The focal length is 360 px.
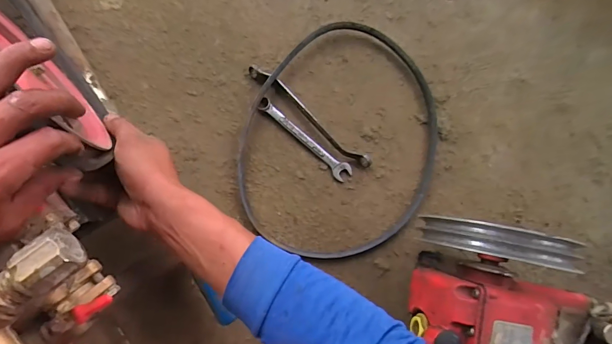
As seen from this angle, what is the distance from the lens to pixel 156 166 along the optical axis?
0.350 metres

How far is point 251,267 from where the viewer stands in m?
0.326

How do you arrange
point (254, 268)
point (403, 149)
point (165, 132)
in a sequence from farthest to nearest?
point (403, 149) → point (165, 132) → point (254, 268)

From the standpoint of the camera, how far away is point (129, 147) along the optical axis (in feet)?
1.164

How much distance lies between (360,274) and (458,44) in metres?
0.416

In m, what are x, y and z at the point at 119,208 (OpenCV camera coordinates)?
(-0.190, 0.037, 0.370)

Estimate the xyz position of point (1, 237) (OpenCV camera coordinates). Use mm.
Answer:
(-211, 46, 251)

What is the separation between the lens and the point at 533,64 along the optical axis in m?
0.627

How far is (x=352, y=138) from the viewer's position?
56.8cm

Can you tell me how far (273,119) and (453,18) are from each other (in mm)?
355

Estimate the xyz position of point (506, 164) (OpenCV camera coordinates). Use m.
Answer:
(0.336, -0.013, 0.605)

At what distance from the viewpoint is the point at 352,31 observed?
1.907 feet

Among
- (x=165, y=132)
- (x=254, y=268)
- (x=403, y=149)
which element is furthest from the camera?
(x=403, y=149)

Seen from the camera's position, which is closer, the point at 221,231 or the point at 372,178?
the point at 221,231

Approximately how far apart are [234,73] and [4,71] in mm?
343

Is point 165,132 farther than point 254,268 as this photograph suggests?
Yes

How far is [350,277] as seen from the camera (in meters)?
0.550

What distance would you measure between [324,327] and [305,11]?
47.7 centimetres

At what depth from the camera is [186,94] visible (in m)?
0.538

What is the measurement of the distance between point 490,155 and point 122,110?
0.583 m

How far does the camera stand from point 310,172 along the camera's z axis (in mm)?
558

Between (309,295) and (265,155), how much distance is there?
10.75 inches

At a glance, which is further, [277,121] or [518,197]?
[518,197]
